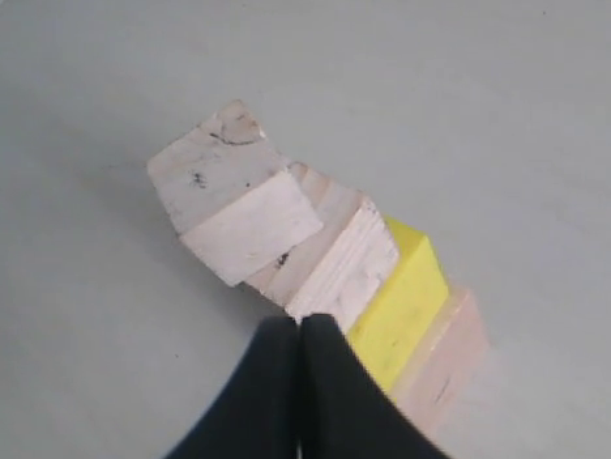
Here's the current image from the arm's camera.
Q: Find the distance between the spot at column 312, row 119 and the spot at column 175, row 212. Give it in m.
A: 0.319 meters
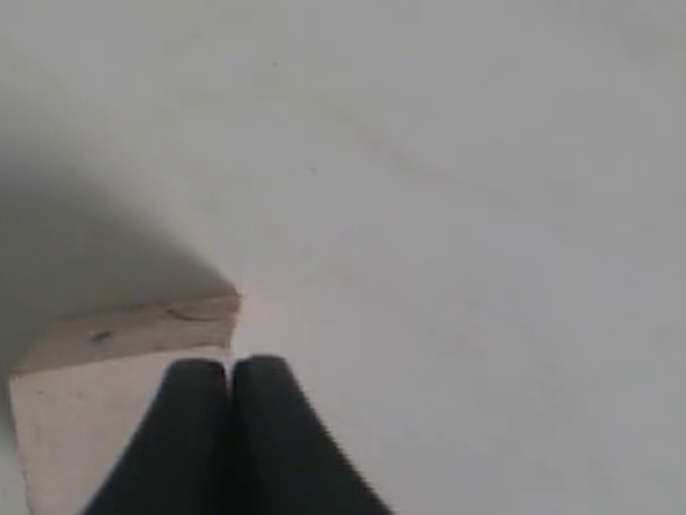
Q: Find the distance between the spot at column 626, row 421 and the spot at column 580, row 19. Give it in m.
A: 0.083 meters
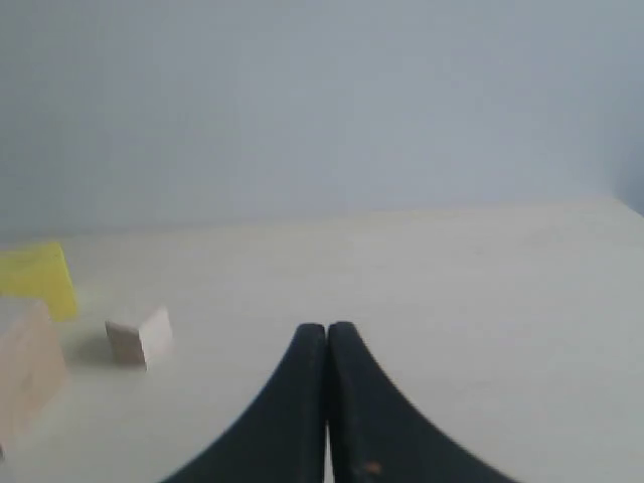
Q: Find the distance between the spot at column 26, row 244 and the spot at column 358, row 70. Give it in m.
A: 0.516 meters
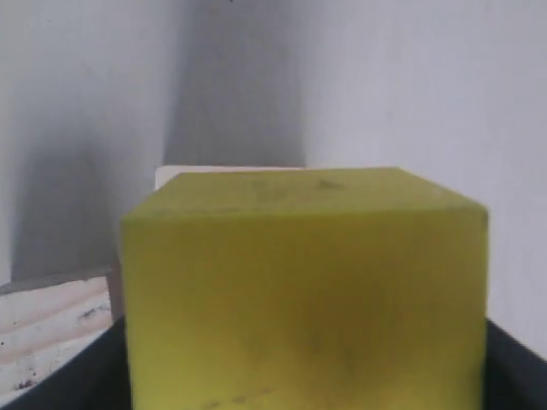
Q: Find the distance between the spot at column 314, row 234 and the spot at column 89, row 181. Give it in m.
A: 0.208 meters
